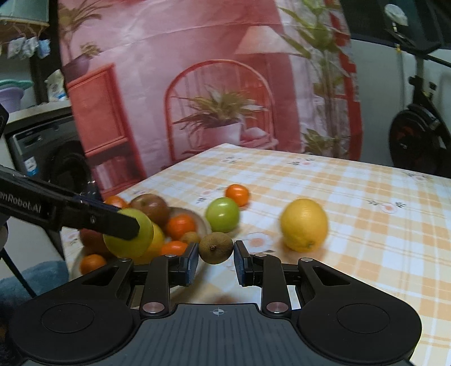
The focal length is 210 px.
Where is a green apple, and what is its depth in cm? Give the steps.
Pixel: (223, 211)
Endpoints: (215, 199), (231, 230)
Size in pixels = √((231 − 215)² + (230 − 199)²) = 35 px
Actual size ≈ 4.5 cm
Distance = focal length × actual size / size in pixels = 210 × 4.5 / 35 = 27.0 cm
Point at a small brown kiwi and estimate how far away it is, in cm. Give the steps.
Pixel: (215, 245)
Endpoints: (216, 232), (216, 263)
Size in pixels = 263 − 232 = 31 px
Actual size ≈ 2.2 cm
Distance = focal length × actual size / size in pixels = 210 × 2.2 / 31 = 14.9 cm
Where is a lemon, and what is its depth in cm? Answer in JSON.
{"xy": [304, 226], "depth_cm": 19.1}
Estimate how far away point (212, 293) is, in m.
0.194
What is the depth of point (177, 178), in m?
0.501
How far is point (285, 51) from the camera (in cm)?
63.8
